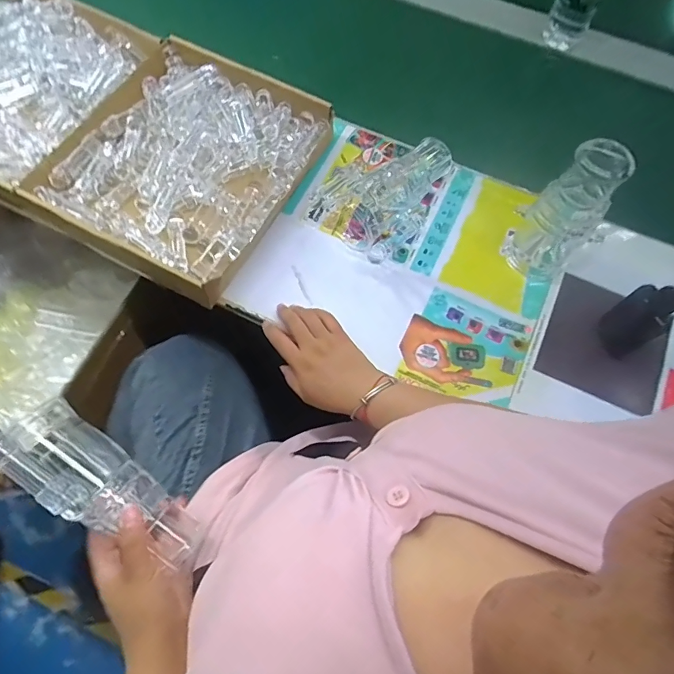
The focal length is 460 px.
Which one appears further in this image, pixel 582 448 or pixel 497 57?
pixel 497 57

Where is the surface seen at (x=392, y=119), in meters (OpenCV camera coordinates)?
(0.129, -0.511, 1.070)

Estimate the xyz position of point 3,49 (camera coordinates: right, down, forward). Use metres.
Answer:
(-0.468, -0.403, 0.639)

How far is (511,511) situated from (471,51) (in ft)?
2.634

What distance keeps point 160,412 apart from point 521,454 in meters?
0.430

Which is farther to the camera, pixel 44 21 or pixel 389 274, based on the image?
pixel 44 21

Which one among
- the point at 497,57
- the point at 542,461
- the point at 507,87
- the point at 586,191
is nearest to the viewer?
the point at 542,461

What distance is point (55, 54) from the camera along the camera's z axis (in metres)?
0.660

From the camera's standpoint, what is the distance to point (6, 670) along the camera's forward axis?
1053 mm

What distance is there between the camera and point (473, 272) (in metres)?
0.622

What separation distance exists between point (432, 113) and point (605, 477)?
3.121ft

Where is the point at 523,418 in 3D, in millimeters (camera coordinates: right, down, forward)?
(137, 60, 334)

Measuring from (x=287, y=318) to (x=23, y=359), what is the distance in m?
0.582

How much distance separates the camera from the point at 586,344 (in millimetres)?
569

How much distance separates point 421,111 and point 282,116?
0.512 m

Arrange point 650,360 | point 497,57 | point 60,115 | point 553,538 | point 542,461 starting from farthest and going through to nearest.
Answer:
1. point 497,57
2. point 60,115
3. point 650,360
4. point 542,461
5. point 553,538

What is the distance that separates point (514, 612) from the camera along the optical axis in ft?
0.312

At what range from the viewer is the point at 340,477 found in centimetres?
32.2

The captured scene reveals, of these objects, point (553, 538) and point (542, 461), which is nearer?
point (553, 538)

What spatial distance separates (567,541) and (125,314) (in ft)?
2.045

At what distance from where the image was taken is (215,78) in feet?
2.047

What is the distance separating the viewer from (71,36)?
0.677m

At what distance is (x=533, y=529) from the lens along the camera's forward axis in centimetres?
23.7
